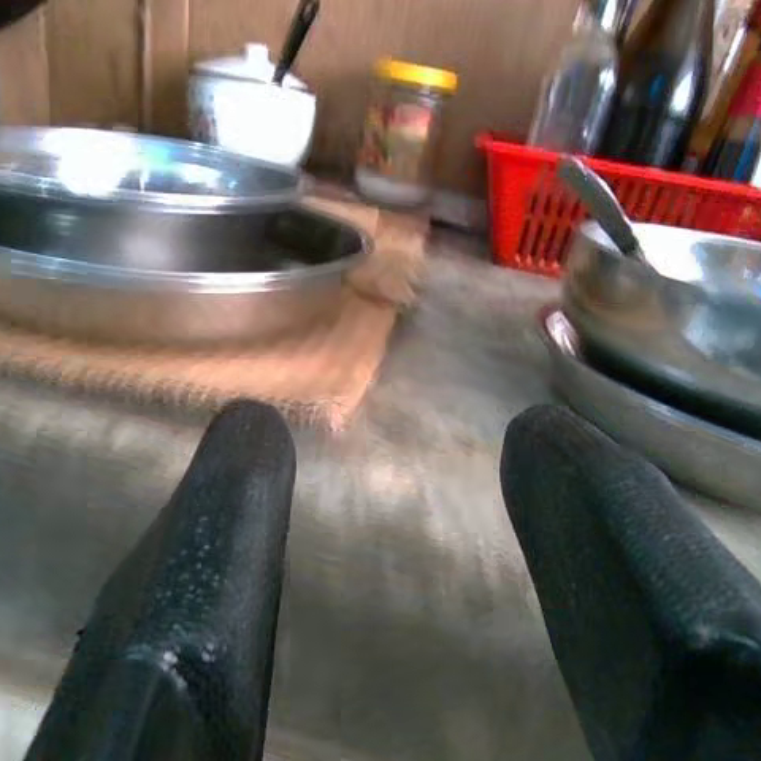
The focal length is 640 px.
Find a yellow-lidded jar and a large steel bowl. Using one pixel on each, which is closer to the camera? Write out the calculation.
Yellow-lidded jar: at (395, 162), depth ≈ 57.0 cm
Large steel bowl: at (730, 328), depth ≈ 19.3 cm
Depths: 19.3 < 57.0
Closer: large steel bowl
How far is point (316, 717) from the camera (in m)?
0.180
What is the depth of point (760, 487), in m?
0.189
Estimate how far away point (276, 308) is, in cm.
21.9
